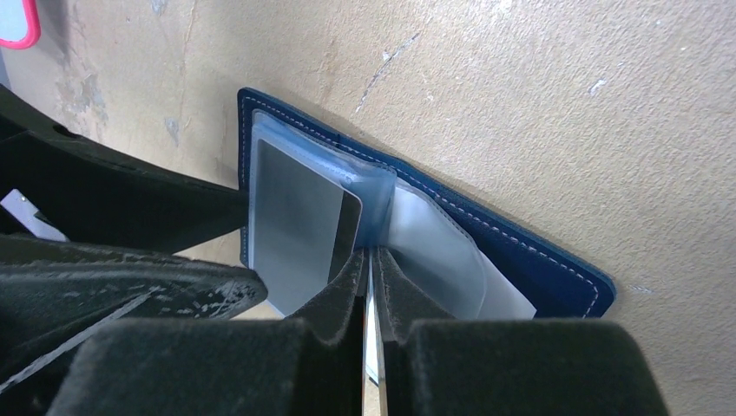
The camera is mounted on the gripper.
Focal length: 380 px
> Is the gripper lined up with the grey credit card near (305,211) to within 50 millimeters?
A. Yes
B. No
A
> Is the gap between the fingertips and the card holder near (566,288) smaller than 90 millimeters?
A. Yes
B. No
A
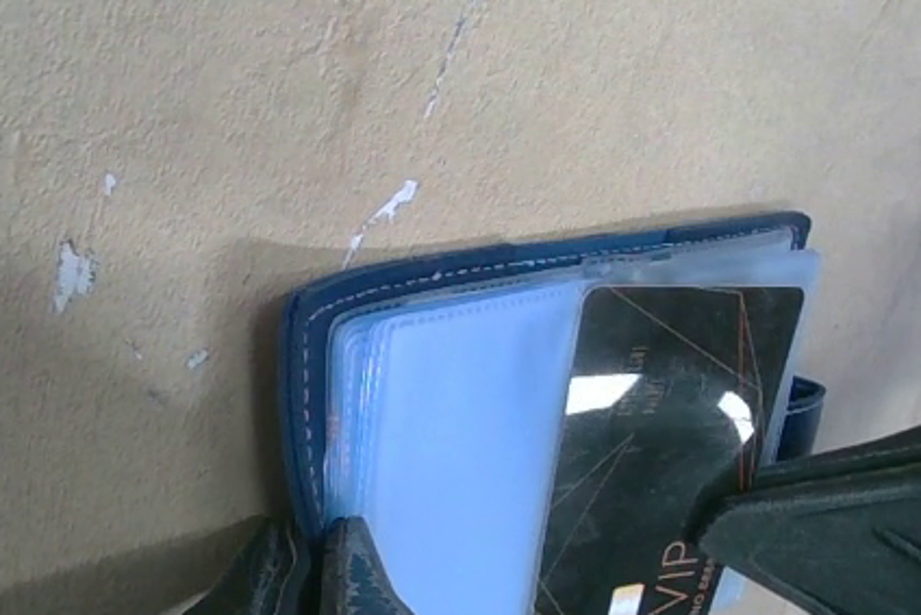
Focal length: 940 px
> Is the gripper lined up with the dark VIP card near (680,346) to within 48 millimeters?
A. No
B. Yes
A
